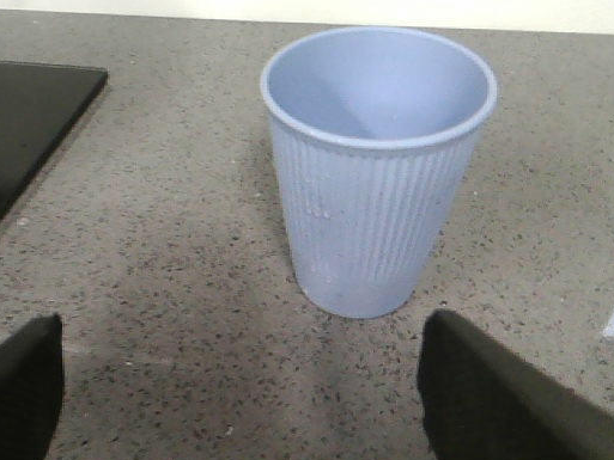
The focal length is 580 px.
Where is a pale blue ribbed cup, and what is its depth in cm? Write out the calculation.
Pixel: (381, 110)
Edge pixels: (297, 277), (404, 29)
Apparent size = sqrt((404 - 297)**2 + (277 - 29)**2) = 270 px
Actual size ~ 11.3 cm
Distance = focal length * actual size / apparent size = 580 * 11.3 / 270 = 24.3 cm
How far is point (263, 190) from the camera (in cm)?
33.0
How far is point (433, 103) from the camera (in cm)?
23.2
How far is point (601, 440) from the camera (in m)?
0.07
